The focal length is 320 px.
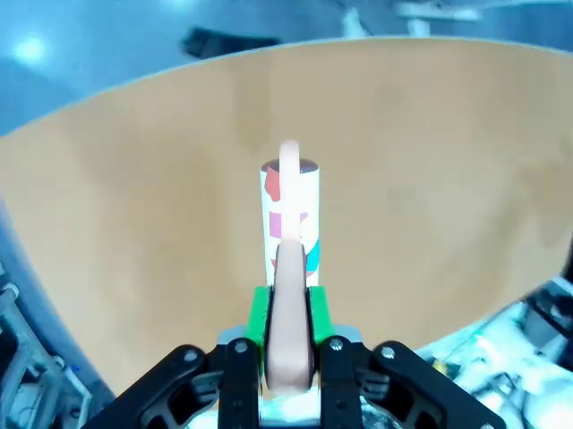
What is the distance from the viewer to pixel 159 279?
43.7 centimetres

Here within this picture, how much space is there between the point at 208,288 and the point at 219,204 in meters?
0.131

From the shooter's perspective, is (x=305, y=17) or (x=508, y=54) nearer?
(x=508, y=54)

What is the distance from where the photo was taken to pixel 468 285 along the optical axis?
0.580 meters

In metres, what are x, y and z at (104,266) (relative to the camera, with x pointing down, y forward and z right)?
(0.068, 0.410, -0.259)

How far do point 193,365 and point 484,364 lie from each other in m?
0.987

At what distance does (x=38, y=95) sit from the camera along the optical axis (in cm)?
90.5

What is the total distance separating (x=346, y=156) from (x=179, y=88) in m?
0.232

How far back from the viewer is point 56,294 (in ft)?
1.334

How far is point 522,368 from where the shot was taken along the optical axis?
66.1 centimetres

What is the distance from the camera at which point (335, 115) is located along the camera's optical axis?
40.3 cm

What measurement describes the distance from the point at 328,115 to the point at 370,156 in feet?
0.276

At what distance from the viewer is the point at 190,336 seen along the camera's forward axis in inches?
19.10

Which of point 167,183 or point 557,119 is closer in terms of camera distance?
point 167,183

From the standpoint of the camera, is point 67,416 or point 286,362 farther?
point 67,416

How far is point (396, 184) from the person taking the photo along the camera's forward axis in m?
0.456

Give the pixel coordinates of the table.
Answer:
(430, 179)

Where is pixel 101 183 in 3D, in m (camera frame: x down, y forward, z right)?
(-0.046, 0.368, -0.236)
